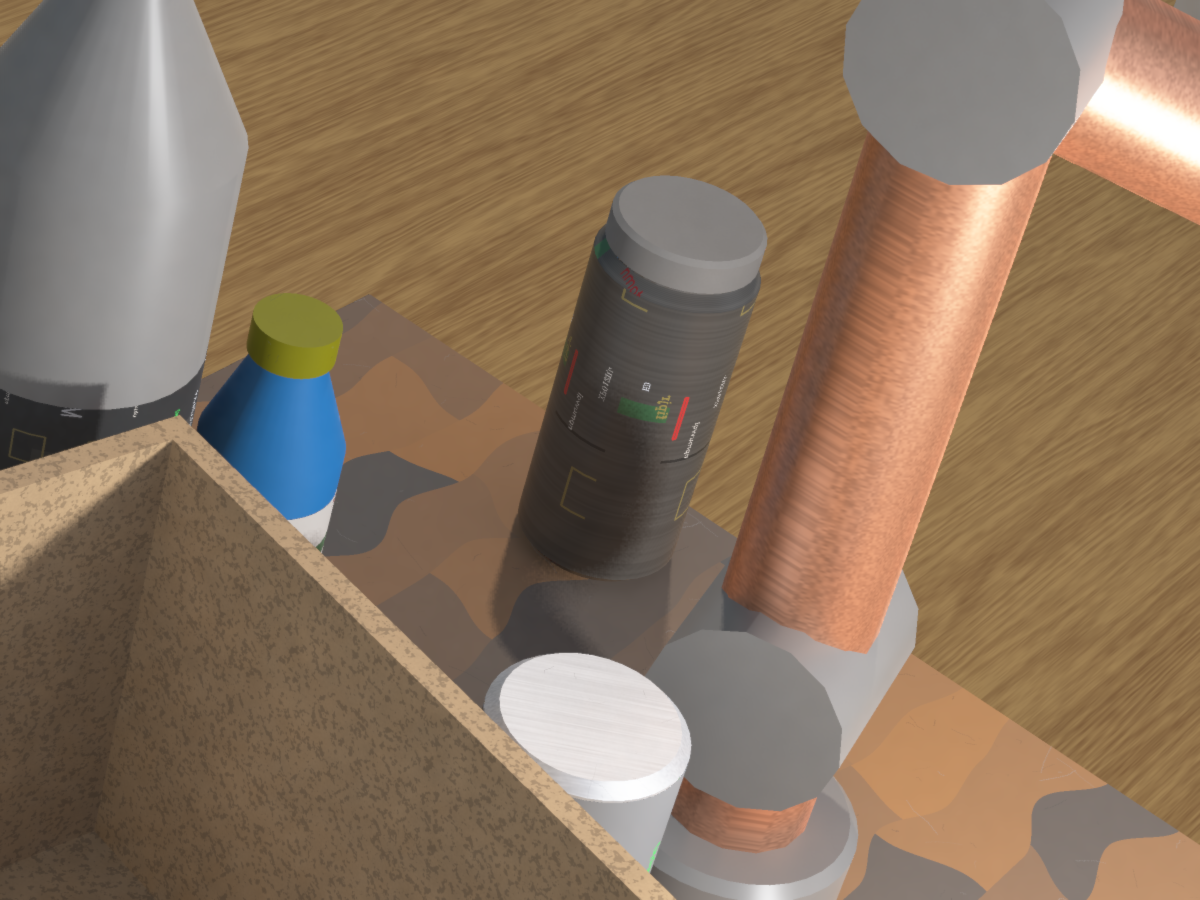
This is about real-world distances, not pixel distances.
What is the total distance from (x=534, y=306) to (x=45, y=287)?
74.22 inches

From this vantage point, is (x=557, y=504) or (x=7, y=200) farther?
(x=557, y=504)

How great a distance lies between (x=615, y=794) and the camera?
3.176 feet

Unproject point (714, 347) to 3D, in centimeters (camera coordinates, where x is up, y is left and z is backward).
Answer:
(3.8, -4.2, -117.6)

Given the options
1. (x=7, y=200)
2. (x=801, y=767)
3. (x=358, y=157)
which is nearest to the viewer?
(x=7, y=200)

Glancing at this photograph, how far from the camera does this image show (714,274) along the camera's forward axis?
1.16 m

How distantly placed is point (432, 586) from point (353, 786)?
0.27m

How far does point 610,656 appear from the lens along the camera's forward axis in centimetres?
120.8

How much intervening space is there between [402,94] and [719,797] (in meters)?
2.09

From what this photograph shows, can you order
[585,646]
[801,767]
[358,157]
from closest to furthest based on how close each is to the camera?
1. [801,767]
2. [585,646]
3. [358,157]

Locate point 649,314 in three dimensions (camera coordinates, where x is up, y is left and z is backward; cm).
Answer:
(4.9, -1.8, -116.2)

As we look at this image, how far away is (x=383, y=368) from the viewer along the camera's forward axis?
4.329 feet

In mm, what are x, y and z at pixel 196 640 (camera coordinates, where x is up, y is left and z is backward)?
(-59, 125, -990)

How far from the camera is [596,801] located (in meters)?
0.97

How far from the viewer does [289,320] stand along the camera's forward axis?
1051mm

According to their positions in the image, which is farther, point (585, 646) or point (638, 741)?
point (585, 646)

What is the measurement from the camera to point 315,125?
300.1cm

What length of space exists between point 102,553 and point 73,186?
11.4 centimetres

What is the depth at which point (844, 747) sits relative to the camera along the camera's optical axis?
3.394 feet

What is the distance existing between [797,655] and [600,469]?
20.2 cm

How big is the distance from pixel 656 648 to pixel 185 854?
9.87 inches

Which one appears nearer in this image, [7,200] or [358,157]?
[7,200]

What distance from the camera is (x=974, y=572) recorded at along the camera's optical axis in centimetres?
269.1
